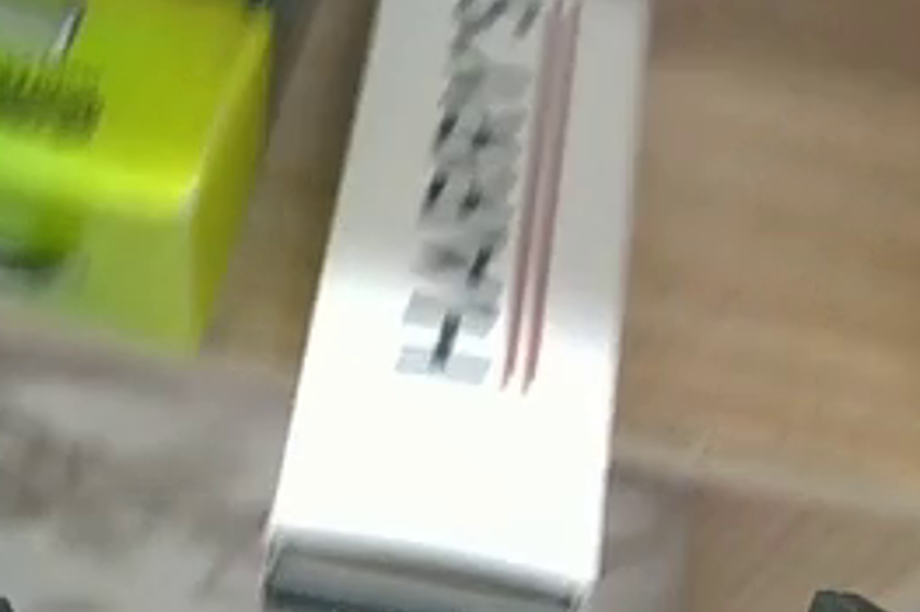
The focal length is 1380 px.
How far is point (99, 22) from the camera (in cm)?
24.2
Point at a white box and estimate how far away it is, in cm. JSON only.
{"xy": [439, 501], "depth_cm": 23.3}
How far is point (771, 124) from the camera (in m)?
0.33
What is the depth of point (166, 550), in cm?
48.0
